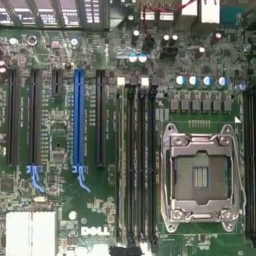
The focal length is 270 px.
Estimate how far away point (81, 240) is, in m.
0.250
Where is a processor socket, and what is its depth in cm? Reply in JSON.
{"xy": [199, 177], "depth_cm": 25.5}
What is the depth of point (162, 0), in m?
0.241
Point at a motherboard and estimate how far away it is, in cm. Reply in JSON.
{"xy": [59, 78], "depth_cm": 25.0}
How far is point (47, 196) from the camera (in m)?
0.251
